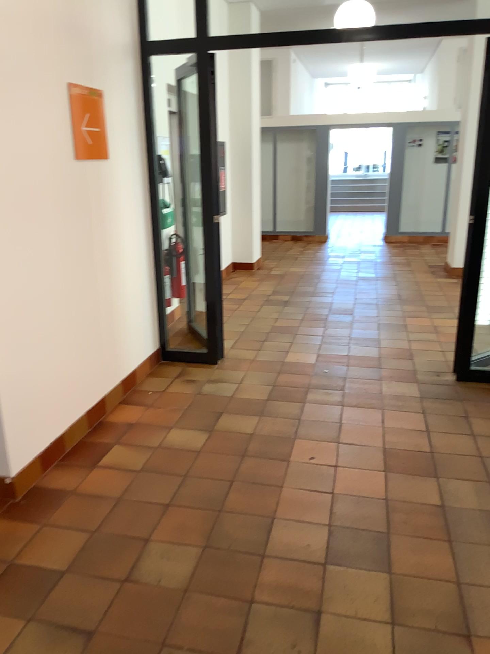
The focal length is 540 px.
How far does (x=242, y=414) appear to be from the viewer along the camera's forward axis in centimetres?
353

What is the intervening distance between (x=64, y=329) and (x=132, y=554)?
135 centimetres

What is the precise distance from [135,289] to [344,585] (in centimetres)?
264

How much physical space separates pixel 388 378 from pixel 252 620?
96.3 inches

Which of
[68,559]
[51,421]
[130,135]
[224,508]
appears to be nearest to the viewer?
[68,559]

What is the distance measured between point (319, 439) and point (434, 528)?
923 mm

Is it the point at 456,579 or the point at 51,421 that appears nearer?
the point at 456,579

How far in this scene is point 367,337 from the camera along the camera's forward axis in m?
4.89

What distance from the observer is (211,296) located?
4.26 meters

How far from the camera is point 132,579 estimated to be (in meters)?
2.12

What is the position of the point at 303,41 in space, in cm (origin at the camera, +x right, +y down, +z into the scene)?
(39, -183, 356)

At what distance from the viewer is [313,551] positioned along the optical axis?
2254 mm

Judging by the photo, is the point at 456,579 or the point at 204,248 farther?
the point at 204,248

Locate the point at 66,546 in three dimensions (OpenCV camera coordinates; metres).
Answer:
(-0.76, 0.96, 2.31)

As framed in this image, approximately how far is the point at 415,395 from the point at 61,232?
8.28 feet

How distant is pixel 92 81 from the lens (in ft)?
10.6

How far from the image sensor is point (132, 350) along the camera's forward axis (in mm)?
4094

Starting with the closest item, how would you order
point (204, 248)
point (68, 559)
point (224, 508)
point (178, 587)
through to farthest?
point (178, 587), point (68, 559), point (224, 508), point (204, 248)

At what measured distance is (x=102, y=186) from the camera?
343 cm

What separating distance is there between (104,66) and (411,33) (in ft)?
6.34

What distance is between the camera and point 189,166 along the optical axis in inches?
188

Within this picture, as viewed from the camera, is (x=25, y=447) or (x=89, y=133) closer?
(x=25, y=447)

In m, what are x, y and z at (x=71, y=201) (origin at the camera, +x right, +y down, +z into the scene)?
(-0.98, -0.67, 3.07)
